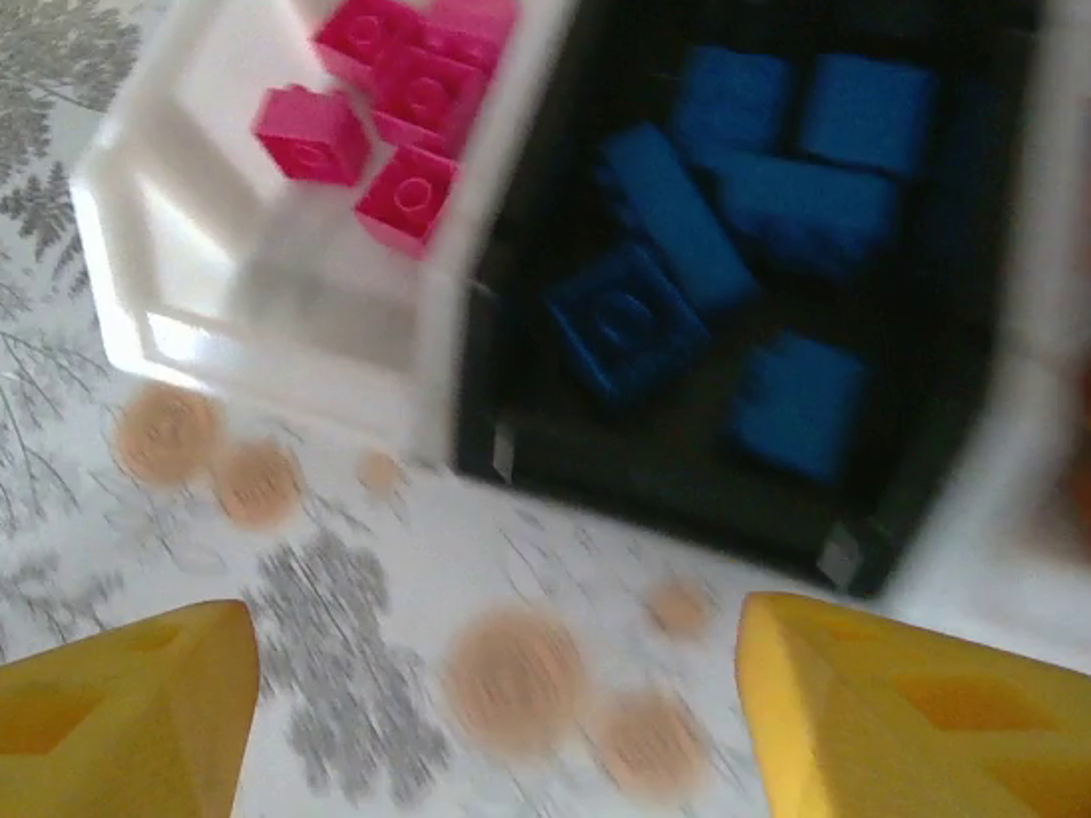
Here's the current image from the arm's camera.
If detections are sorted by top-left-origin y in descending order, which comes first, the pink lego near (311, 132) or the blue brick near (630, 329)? The blue brick.
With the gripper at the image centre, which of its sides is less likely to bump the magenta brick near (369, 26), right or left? Right.
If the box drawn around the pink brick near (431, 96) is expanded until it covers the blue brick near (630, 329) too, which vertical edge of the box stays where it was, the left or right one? Left.
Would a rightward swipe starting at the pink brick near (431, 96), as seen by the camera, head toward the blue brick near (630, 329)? Yes.
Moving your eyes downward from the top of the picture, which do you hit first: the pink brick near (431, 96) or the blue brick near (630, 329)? The pink brick.
